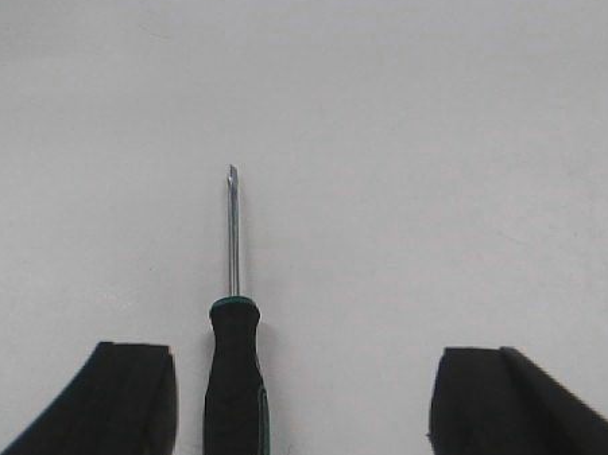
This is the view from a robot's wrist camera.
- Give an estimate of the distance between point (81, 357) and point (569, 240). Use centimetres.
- Around 27.3 centimetres
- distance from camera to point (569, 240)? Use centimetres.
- Around 37.1 centimetres
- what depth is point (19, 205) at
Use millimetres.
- Around 419 millimetres
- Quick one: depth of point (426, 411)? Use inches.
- Around 12.7 inches
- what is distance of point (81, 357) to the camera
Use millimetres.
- Around 356 millimetres
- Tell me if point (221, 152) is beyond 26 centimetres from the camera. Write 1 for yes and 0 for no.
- 1
